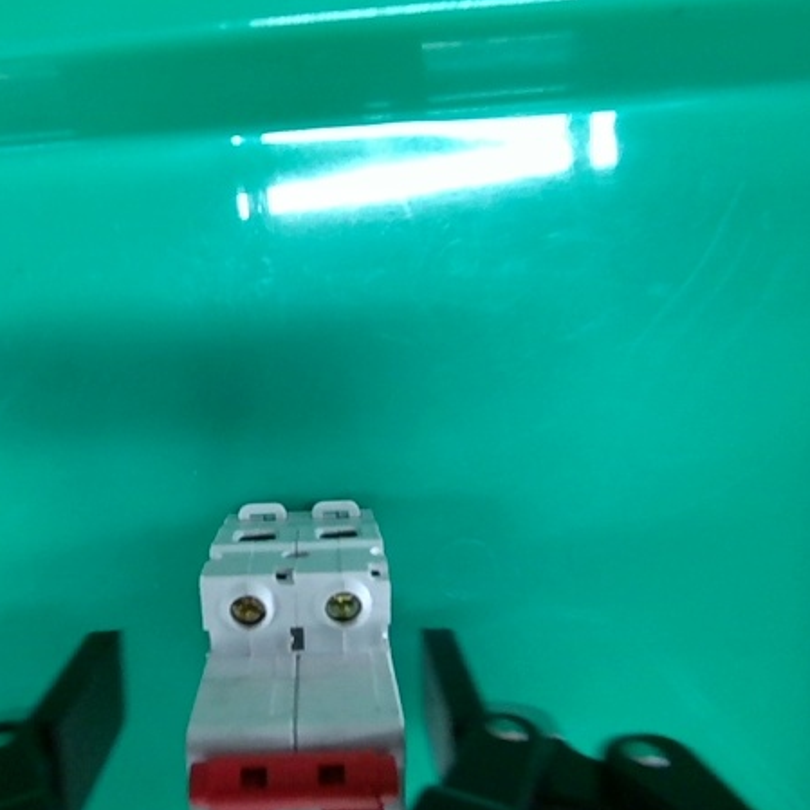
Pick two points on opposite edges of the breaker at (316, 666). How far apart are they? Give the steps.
Real size: about 3.5 cm
Edge pixels: (204, 666), (394, 666)
Size in pixels = 394 - 204 = 190 px
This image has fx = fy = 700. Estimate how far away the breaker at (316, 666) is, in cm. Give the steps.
Distance from the camera = focal length * real size / size in pixels = 700 * 3.5 / 190 = 12.9 cm
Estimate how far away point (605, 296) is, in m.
0.160
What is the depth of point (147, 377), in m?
0.163
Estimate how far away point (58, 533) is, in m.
0.170
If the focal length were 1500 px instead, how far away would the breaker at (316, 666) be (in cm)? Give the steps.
Distance from the camera = focal length * real size / size in pixels = 1500 * 3.5 / 190 = 27.6 cm
